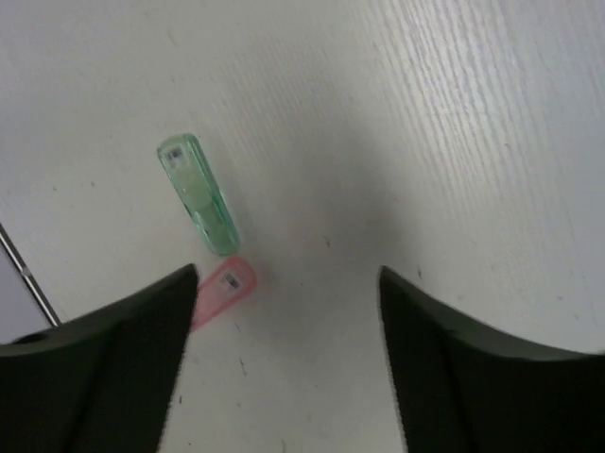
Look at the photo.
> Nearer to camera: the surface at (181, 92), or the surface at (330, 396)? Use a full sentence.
Between the surface at (181, 92) and the surface at (330, 396), the one that comes first in depth is the surface at (181, 92).
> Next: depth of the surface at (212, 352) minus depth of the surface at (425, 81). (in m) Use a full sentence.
The depth of the surface at (212, 352) exceeds that of the surface at (425, 81) by 0.086 metres.
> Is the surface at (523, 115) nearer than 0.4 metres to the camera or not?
Yes
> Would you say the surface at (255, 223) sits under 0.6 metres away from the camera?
Yes
